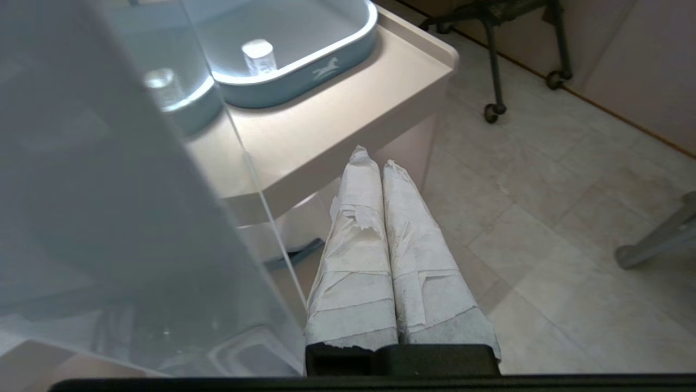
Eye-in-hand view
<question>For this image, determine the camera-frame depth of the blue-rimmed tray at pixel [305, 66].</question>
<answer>59 cm</answer>
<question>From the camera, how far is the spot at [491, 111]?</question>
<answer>182 cm</answer>
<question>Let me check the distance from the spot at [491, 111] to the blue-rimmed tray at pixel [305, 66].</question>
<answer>148 cm</answer>
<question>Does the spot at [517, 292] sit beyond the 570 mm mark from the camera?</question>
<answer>yes</answer>
